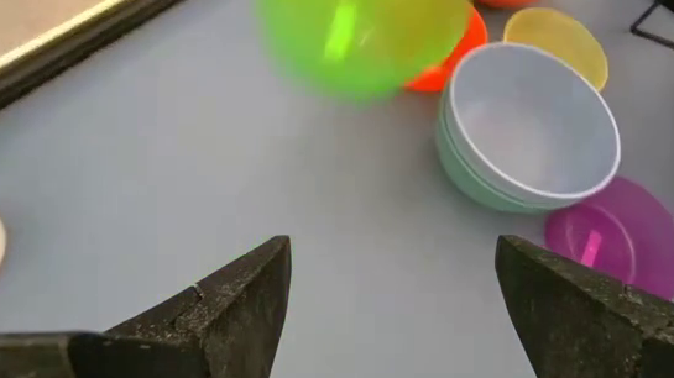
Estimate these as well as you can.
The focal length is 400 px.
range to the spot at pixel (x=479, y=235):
36.8cm
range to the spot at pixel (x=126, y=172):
34.1cm
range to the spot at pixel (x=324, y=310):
32.2cm
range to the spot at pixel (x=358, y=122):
39.4cm
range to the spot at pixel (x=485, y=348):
32.9cm
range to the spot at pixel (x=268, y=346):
8.8cm
